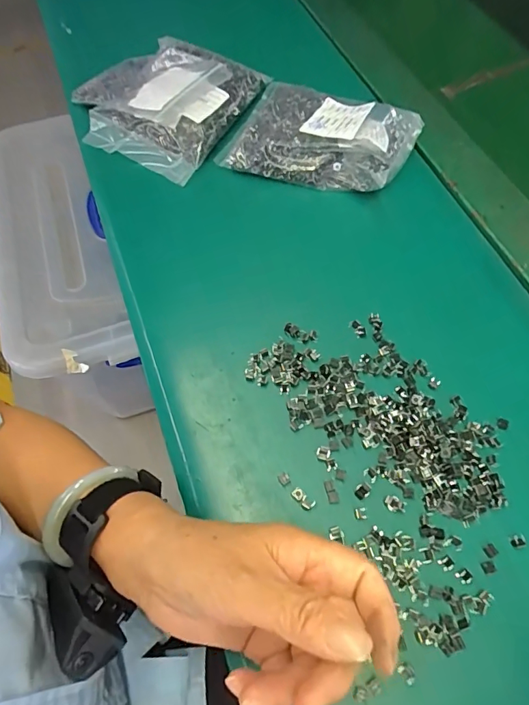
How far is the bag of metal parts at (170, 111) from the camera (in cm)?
45.5
